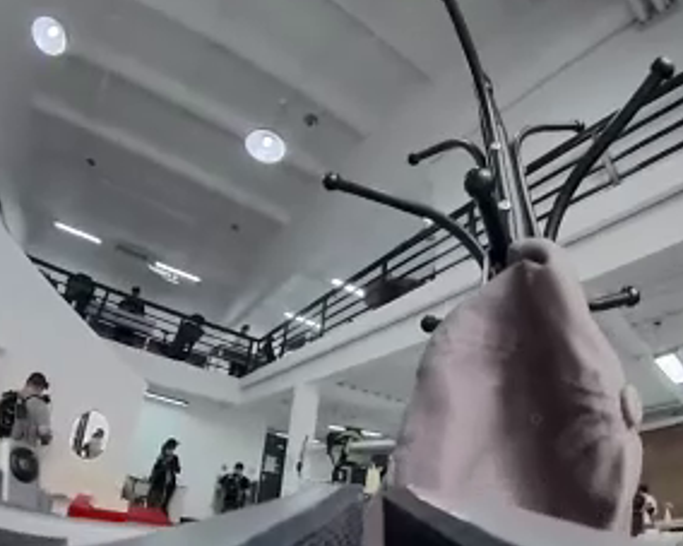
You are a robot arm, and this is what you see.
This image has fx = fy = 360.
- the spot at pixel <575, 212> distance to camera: 2.140 meters
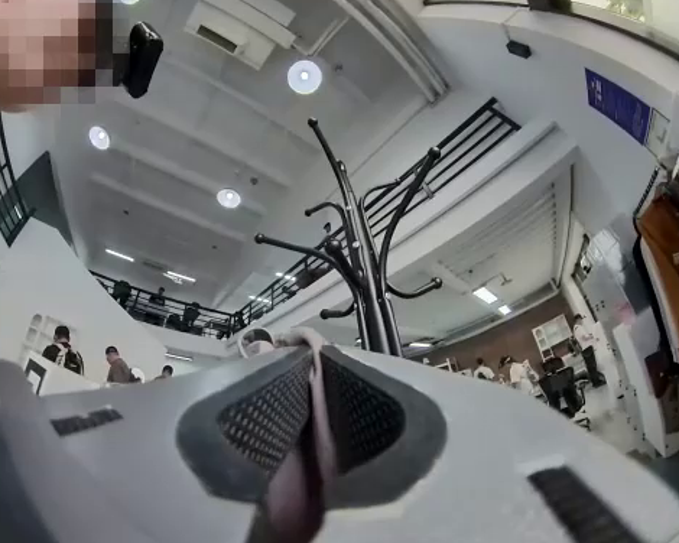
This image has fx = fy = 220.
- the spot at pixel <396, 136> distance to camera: 3.427 meters
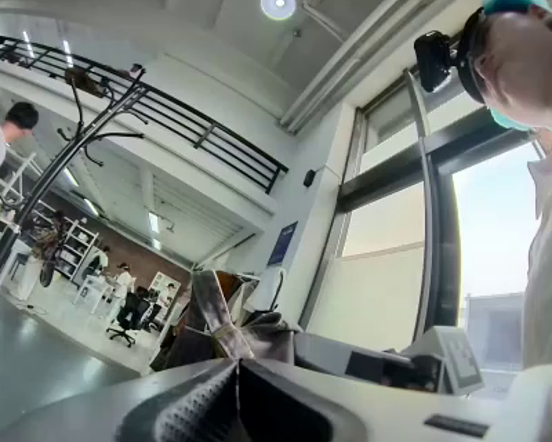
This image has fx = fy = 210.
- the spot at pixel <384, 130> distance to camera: 2.621 meters
